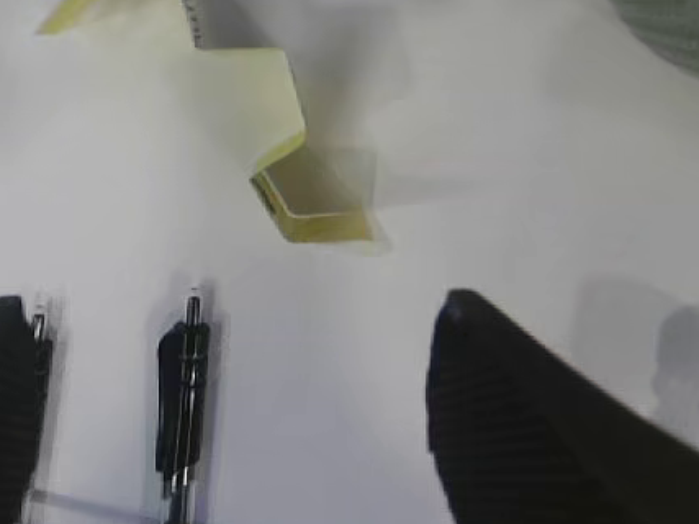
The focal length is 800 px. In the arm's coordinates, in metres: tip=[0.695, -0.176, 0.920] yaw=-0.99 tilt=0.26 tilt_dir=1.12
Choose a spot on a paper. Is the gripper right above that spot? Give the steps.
Paper: at (256, 100)
Spot straight below the gripper: (275, 147)
Error right in the picture ≈ -0.006 m
Error up in the picture ≈ 0.013 m
Picture right, in the arm's axes = (cos(yaw), sin(yaw)) = (cos(-0.99), sin(-0.99)) = (0.549, -0.836)
Picture up, in the arm's axes = (-sin(yaw), cos(yaw)) = (0.836, 0.549)
Move = error right × picture right + error up × picture up = -0.006 × (0.549, -0.836) + 0.013 × (0.836, 0.549) = (0.008, 0.012) m
Goal = tip + move = (0.695, -0.176) + (0.008, 0.012) = (0.703, -0.164) m
Distance to move = √(0.008² + 0.012²) = 0.014 m
Lined up (within 0.02 m)? 0.014 < 0.02, so yes
